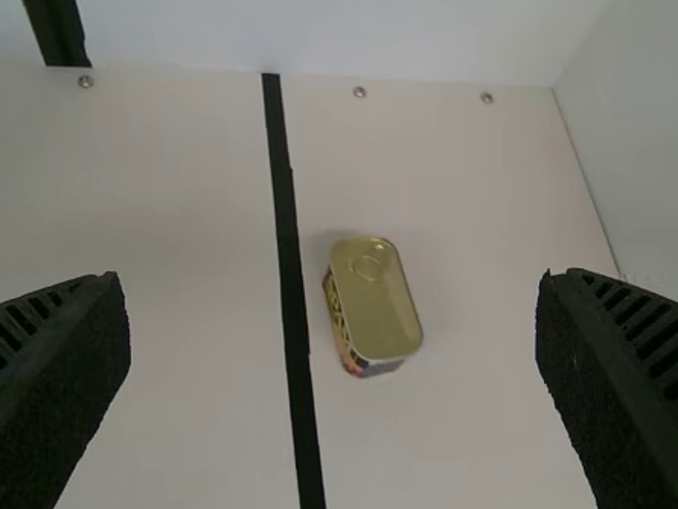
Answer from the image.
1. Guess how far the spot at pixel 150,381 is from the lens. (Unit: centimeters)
I'd estimate 44cm.
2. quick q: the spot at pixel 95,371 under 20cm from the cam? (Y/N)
Y
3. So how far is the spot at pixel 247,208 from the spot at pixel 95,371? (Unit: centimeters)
The distance is about 42cm.
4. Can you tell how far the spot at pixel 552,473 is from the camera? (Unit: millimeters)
About 455mm from the camera.
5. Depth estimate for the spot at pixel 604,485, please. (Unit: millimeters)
Roughly 83mm from the viewpoint.
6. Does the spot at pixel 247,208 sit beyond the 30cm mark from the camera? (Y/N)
Y
